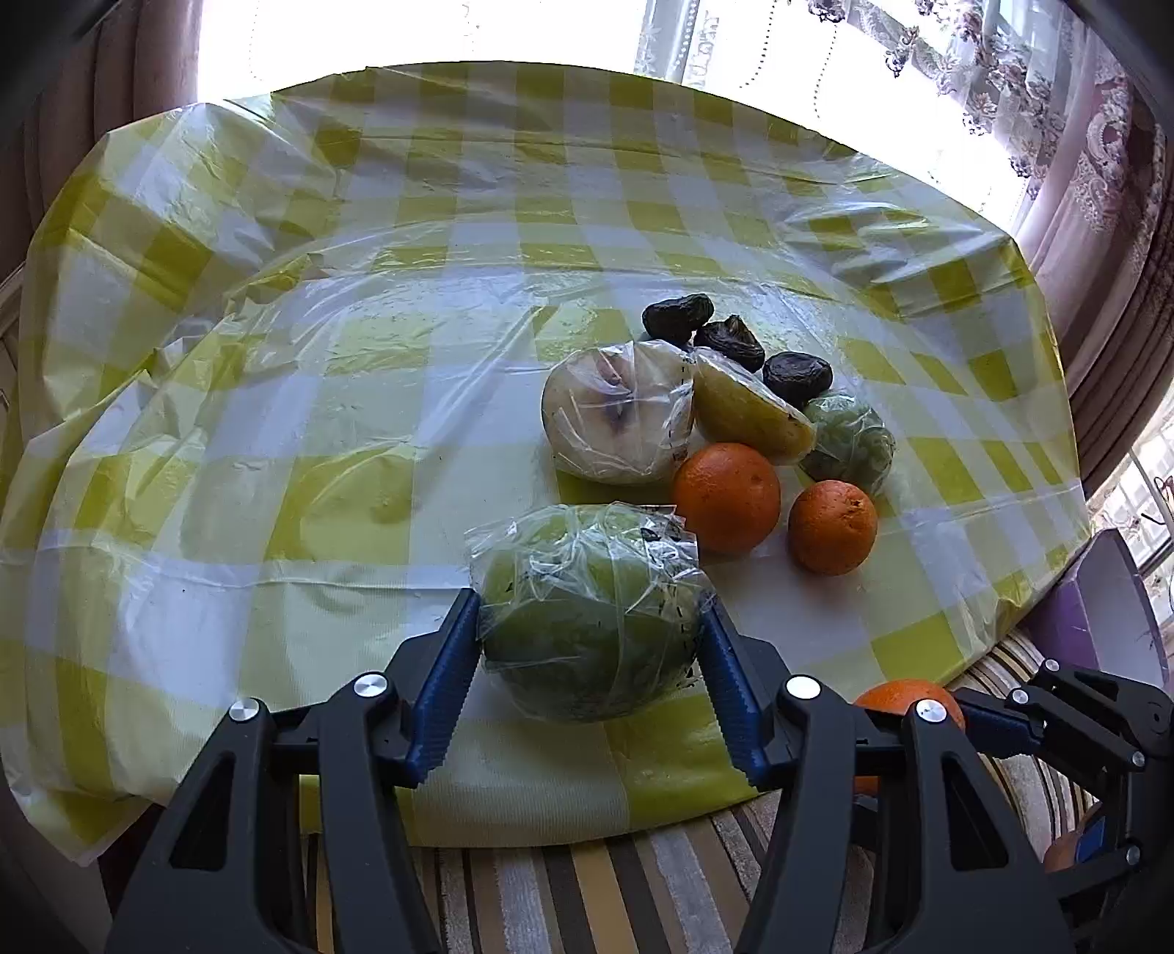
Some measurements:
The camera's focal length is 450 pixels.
Is it false that the fruit group is closer to the camera than the wrapped green fruit located at (591, 613)?
A. no B. yes
B.
Suppose a toy car drives from the checked cloth located at (293, 410) straight to the photo's left side. Does it have to cross the middle of the photo?
A. no B. yes
A.
Scanning the photo bottom row first and moving up, which gets encountered earlier, the wrapped green fruit located at (591, 613) or the fruit group?
A. the fruit group B. the wrapped green fruit
B.
